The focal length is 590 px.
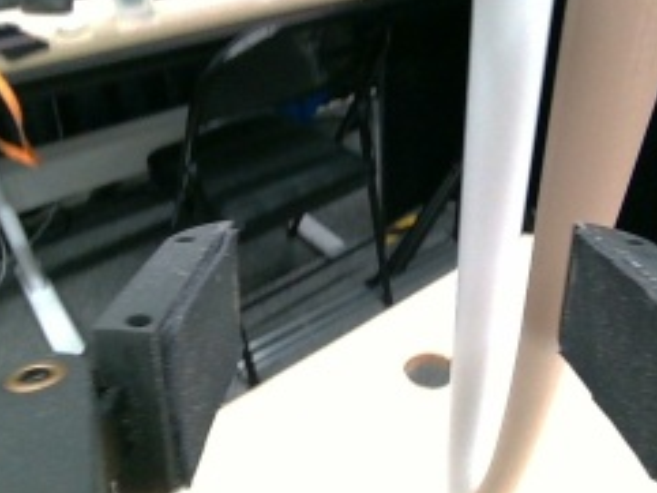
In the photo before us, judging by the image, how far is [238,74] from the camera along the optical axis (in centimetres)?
99.3

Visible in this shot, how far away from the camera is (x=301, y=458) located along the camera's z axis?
1.523 ft

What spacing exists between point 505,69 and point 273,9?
1.169m

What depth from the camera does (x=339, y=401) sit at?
1.673ft

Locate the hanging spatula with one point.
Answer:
(603, 104)

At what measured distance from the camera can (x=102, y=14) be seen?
116.1 centimetres

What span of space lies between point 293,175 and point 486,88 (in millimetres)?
1134

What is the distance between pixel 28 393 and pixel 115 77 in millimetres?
984

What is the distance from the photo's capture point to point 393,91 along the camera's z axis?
142.2 centimetres

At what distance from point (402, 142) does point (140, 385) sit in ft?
4.922

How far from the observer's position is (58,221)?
6.427 feet

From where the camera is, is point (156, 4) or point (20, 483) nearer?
point (20, 483)

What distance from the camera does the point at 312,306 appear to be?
1575mm

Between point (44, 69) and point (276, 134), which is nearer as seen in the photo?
point (44, 69)

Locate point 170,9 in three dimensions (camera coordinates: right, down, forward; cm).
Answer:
(-30.5, -46.1, 117.9)

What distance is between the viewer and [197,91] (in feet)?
3.184

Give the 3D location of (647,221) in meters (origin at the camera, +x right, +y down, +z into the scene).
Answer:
(0.787, -0.060, 1.412)

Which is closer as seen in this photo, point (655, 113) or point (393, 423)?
point (393, 423)
